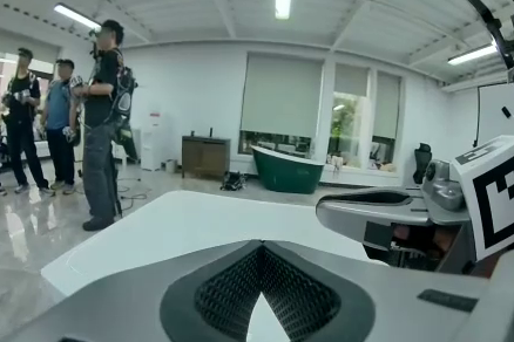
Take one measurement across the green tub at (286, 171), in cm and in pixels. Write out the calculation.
Real size ≈ 105.4 cm
Opposite edges: (256, 166), (319, 182)
Size in pixels = √((319 − 256)² + (182 − 166)²) = 65 px
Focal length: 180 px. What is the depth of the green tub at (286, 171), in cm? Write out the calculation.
Distance = focal length × real size / size in pixels = 180 × 105.4 / 65 = 291.9 cm
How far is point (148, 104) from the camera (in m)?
3.347
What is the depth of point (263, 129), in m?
3.503
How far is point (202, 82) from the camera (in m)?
3.301
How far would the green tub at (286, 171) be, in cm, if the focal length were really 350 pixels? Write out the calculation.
Distance = focal length × real size / size in pixels = 350 × 105.4 / 65 = 567.5 cm
